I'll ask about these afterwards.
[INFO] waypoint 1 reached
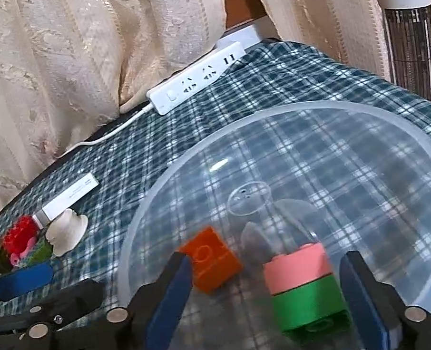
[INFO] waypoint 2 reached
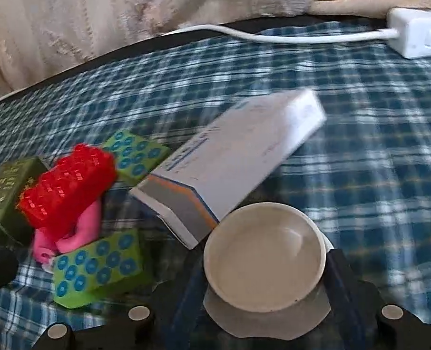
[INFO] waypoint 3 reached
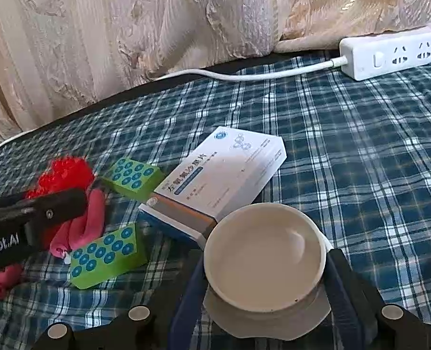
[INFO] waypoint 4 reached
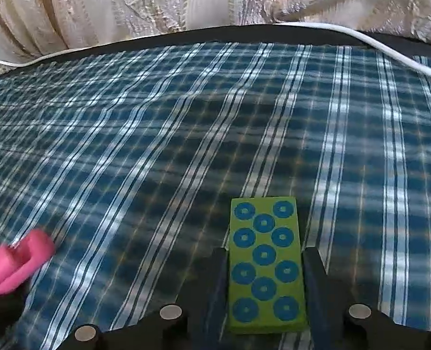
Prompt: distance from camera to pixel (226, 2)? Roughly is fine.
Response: 0.29 meters

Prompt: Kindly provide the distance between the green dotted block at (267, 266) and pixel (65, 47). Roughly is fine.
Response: 0.50 meters

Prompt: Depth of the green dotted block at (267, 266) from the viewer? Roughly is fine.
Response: 0.11 meters

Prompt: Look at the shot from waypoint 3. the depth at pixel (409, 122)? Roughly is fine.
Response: 0.21 meters

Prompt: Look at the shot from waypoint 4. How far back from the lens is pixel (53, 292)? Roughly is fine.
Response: 0.14 meters

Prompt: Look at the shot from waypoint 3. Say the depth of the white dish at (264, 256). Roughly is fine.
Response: 0.11 meters

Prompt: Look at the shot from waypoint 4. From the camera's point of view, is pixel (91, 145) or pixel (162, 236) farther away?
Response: pixel (91, 145)

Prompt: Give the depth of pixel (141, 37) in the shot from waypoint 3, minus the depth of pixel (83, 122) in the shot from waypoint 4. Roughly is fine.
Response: 0.14 meters

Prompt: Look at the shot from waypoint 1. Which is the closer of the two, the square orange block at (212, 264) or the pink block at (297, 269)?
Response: the pink block

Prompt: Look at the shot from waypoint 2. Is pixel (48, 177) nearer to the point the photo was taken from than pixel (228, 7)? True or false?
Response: true

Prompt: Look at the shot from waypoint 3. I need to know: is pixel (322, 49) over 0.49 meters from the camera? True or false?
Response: false

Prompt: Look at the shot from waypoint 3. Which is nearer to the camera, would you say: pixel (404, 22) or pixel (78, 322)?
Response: pixel (78, 322)

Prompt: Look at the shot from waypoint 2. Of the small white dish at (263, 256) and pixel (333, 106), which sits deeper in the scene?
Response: pixel (333, 106)

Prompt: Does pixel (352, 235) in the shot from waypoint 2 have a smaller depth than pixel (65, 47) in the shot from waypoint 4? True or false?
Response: true

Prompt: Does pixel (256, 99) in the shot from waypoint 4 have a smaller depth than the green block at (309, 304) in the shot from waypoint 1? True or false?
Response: false

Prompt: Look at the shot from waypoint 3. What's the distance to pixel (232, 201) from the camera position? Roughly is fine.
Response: 0.18 meters

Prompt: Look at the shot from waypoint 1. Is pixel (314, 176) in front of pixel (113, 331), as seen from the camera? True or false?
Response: false

